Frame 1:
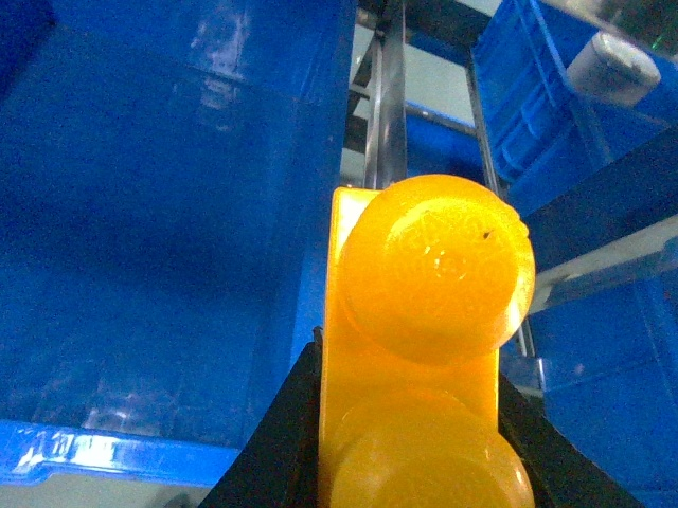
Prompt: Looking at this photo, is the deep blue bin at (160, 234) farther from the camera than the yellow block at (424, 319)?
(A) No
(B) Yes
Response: (B)

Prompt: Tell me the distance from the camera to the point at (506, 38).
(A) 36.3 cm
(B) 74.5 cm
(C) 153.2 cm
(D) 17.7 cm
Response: (B)

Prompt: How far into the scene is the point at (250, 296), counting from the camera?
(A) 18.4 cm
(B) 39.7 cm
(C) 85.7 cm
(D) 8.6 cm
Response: (B)

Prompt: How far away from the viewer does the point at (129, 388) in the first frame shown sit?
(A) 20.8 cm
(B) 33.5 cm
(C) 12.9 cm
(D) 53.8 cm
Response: (B)

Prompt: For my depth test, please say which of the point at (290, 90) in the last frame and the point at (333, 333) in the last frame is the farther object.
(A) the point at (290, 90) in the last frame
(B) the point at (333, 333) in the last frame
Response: (A)

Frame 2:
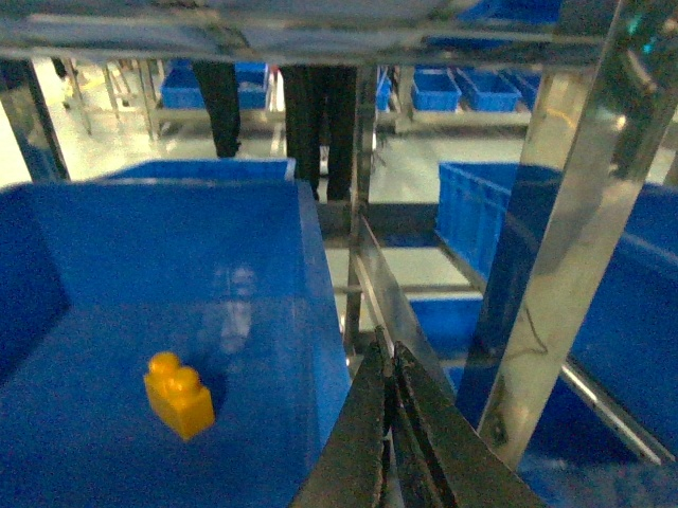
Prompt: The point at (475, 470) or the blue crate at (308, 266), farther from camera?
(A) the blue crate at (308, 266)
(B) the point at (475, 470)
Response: (A)

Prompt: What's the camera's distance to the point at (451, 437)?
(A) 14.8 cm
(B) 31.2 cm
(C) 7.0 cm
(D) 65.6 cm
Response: (C)

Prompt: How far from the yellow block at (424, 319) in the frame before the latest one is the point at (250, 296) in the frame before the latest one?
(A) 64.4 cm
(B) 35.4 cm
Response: (B)

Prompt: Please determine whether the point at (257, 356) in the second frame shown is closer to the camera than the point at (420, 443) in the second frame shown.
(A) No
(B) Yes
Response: (A)

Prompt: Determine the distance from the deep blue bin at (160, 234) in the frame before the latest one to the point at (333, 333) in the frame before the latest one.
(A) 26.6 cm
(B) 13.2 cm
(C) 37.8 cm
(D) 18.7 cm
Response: (C)

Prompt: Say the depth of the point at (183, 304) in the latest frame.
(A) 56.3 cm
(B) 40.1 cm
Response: (A)

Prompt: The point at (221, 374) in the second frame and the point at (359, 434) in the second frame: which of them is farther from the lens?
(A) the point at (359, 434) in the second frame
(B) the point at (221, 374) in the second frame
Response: (B)

